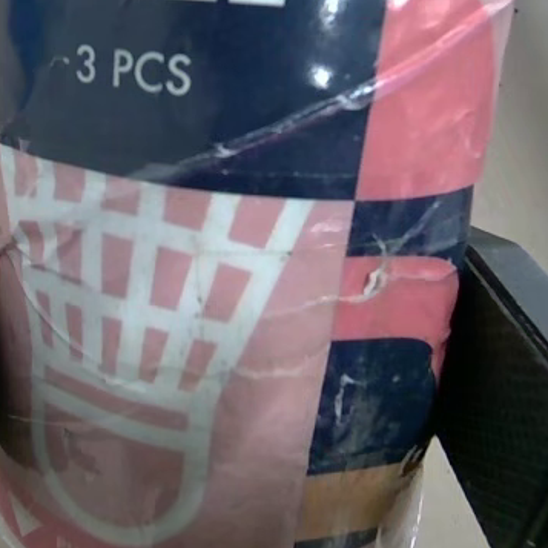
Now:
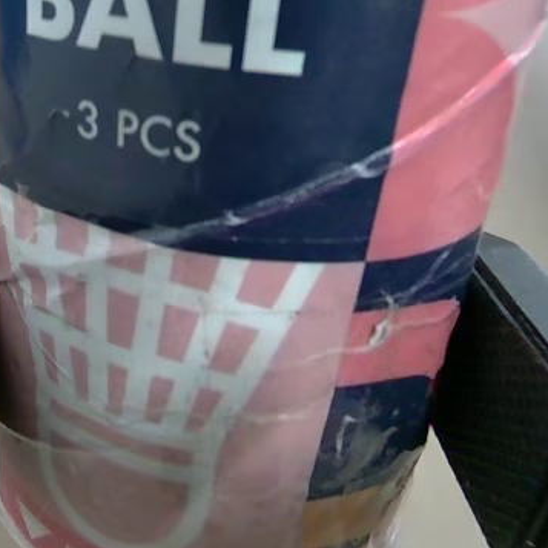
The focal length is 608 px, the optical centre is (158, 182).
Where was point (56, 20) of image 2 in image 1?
moved
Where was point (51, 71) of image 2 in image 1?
moved
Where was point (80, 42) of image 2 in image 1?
moved
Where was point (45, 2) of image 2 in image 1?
moved
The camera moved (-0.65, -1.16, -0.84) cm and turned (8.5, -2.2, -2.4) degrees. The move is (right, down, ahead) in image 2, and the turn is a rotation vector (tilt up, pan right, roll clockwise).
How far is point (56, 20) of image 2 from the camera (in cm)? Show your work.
In image 1: it moved, so can't triangulate
Depth ≈ 5.8 cm
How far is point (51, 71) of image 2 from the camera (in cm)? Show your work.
In image 1: it moved, so can't triangulate
Depth ≈ 5.9 cm
